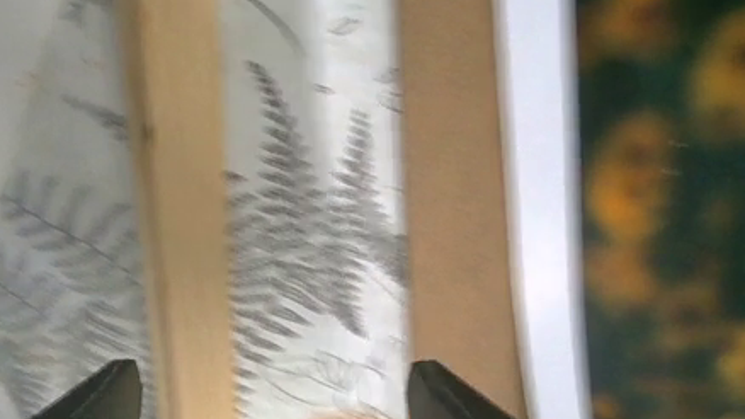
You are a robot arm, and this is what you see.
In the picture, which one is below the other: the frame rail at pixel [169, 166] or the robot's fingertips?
The robot's fingertips appear below the frame rail at pixel [169, 166] in the picture.

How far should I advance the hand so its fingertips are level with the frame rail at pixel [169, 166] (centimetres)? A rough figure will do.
5 centimetres more.

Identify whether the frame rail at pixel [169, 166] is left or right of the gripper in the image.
Confirmed: left.

